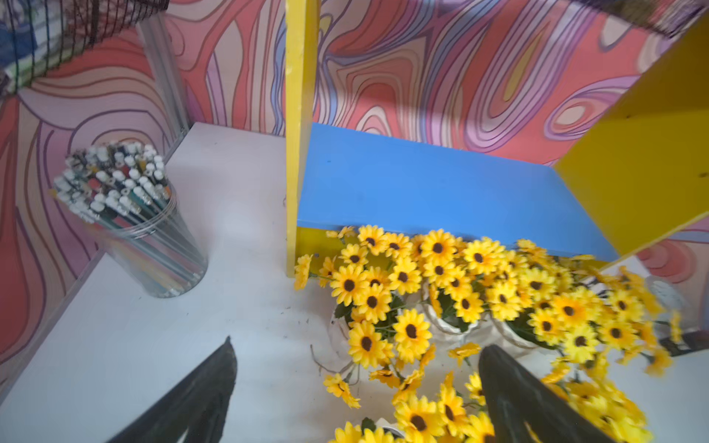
what is distance of pixel [218, 65] to the camera
(1) 27.0cm
(2) 51.5cm
Answer: (2) 51.5cm
Check: pixel [249, 197] nearer than 100cm to camera?
(1) No
(2) Yes
Answer: (2) Yes
Please compute the straight-line distance between pixel [202, 228] and pixel [218, 65].
(1) 22.1cm
(2) 9.9cm
(3) 14.8cm
(4) 33.0cm
Answer: (4) 33.0cm
From where this photo was taken, how far away is pixel [571, 222]?
(1) 23.0cm
(2) 70.5cm
(3) 40.2cm
Answer: (3) 40.2cm
